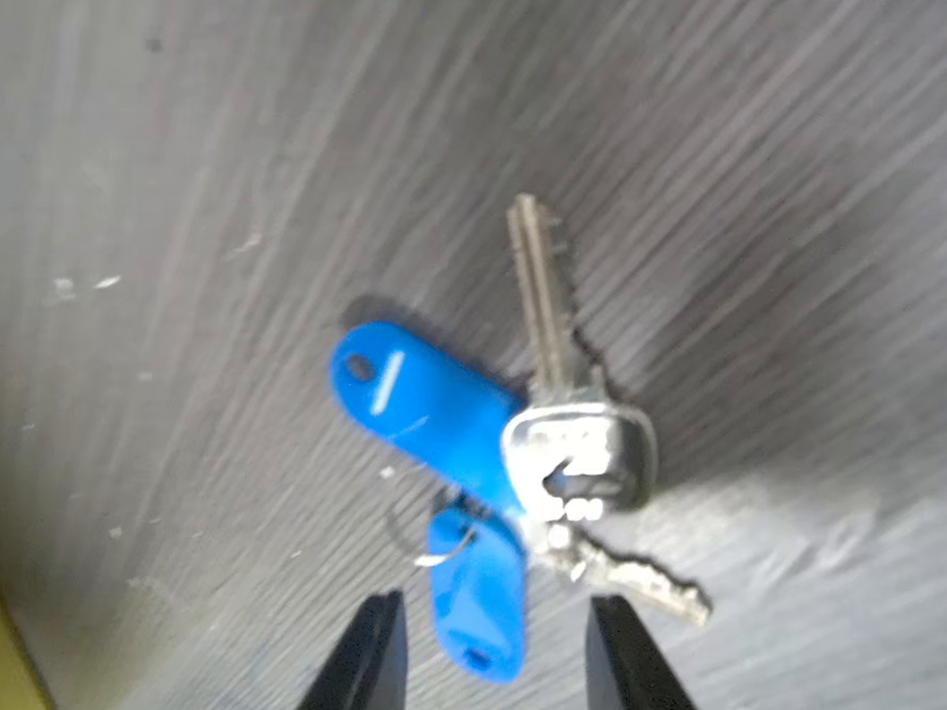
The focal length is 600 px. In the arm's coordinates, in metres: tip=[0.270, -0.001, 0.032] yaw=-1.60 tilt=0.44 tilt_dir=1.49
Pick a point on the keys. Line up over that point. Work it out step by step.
Keys: pixel (516, 465)
Where the gripper would land: (558, 526)
Offset right in the picture ≈ -0.007 m
Offset up in the picture ≈ 0.013 m
Picture right, in the arm's axes = (cos(yaw), sin(yaw)) = (cos(-1.60), sin(-1.60)) = (-0.029, -1.000)
Picture up, in the arm's axes = (-sin(yaw), cos(yaw)) = (1.000, -0.029)
Move = offset right * picture right + offset up * picture up = -0.007 * (-0.029, -1.000) + 0.013 * (1.000, -0.029) = (0.013, 0.007) m
New position = tip + move = (0.270, -0.001) + (0.013, 0.007) = (0.283, 0.006) m
Length of the move = sqrt(0.013^2 + 0.007^2) = 0.015 m
Lined up before moving (within 0.02 m)? 0.015 < 0.02, so yes
